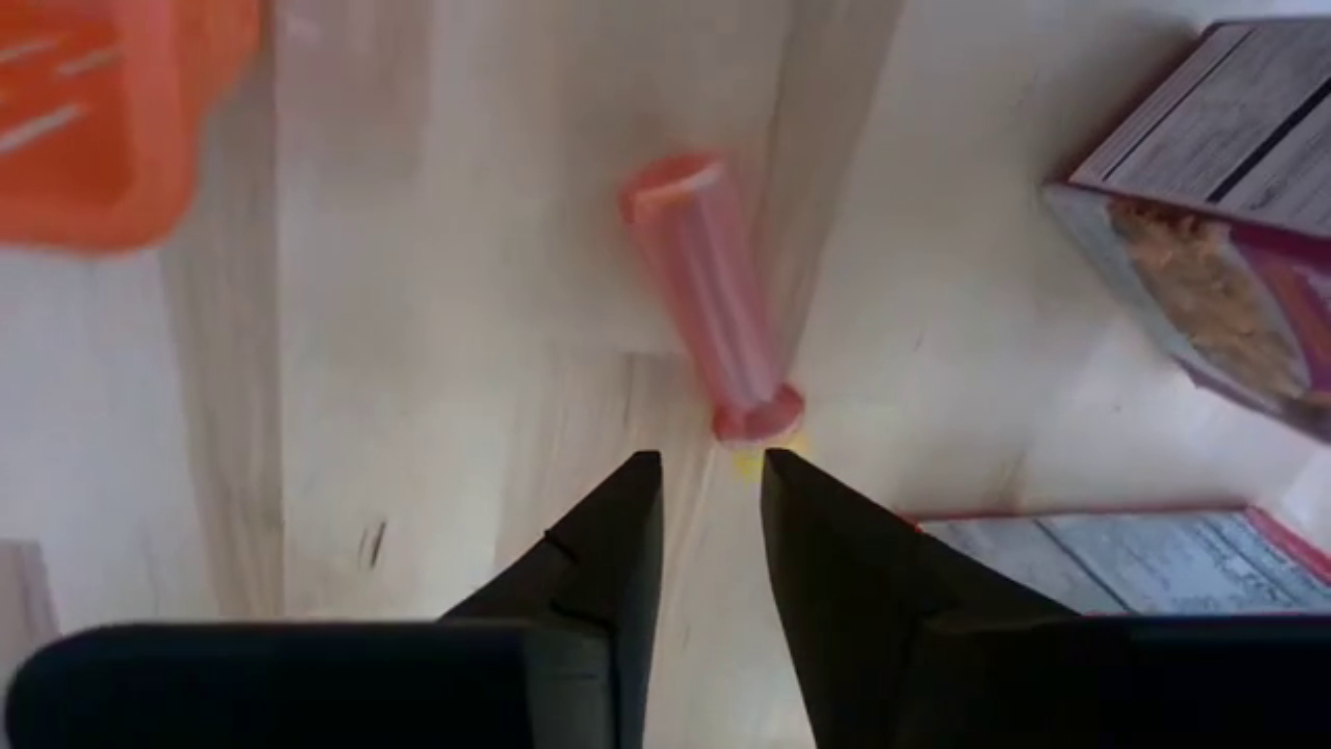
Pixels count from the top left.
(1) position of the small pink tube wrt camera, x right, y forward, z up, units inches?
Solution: (0.4, 5.1, 0.6)
